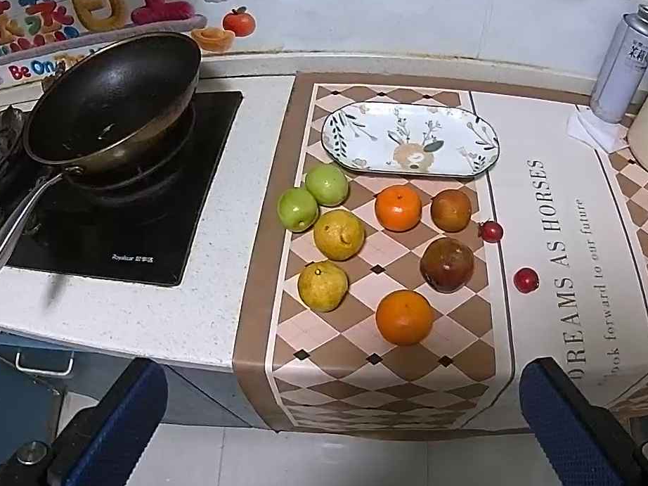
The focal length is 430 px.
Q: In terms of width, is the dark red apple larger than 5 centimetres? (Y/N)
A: Y
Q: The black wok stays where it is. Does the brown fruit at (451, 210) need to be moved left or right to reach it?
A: left
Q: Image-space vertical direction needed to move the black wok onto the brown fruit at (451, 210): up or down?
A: down
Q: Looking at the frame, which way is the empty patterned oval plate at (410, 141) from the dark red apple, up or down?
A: up
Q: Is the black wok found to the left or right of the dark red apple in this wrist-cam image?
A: left
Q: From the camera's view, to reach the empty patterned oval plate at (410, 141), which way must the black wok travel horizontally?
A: right
